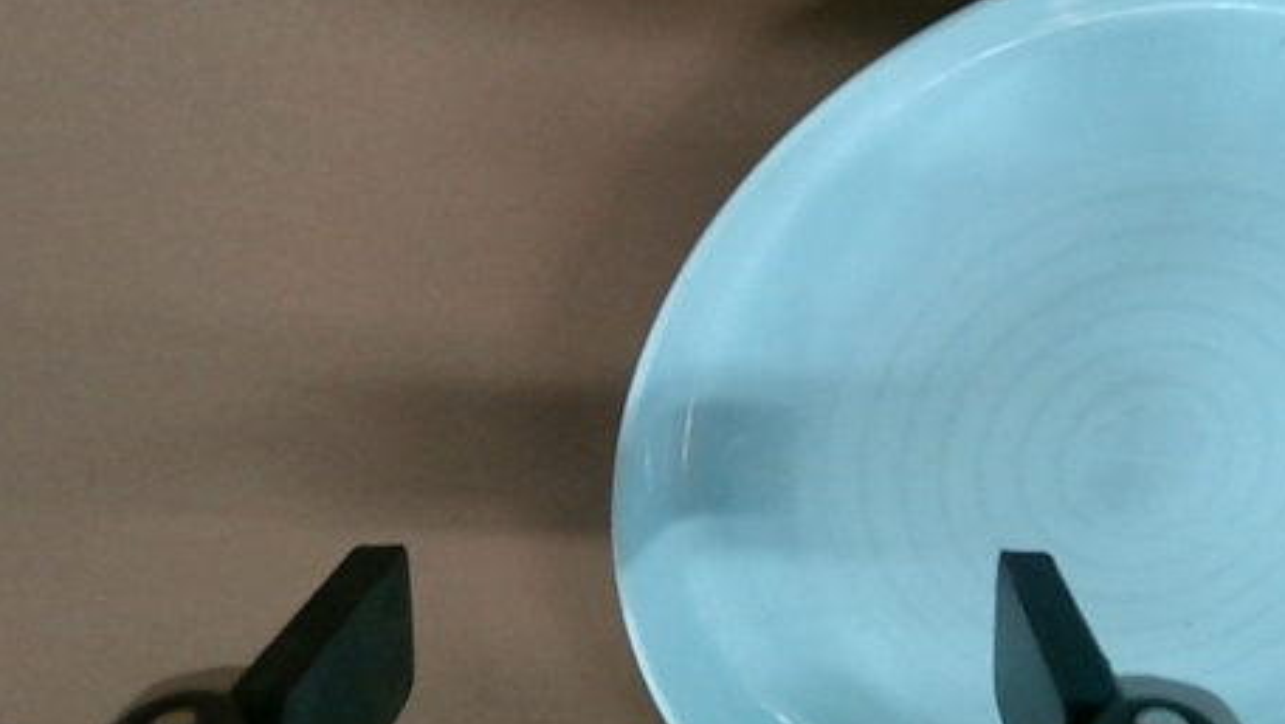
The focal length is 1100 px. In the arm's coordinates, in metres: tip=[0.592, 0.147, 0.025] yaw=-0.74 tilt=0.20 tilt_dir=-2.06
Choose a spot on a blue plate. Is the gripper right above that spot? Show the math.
Blue plate: pixel (1153, 395)
Where the gripper would land: (702, 532)
Gap right in the image ≈ 0.079 m
Gap up in the image ≈ 0.019 m
Image right, in the arm's axes = (cos(yaw), sin(yaw)) = (cos(-0.74), sin(-0.74)) = (0.738, -0.674)
Image up, in the arm's axes = (-sin(yaw), cos(yaw)) = (0.674, 0.738)
Move = gap right × image right + gap up × image up = 0.079 × (0.738, -0.674) + 0.019 × (0.674, 0.738) = (0.071, -0.039) m
New position = tip + move = (0.592, 0.147) + (0.071, -0.039) = (0.663, 0.108) m
Length of the move = √(0.071² + (-0.039)²) = 0.081 m
Lined up (within 0.02 m)? 0.081 ≥ 0.02, so no
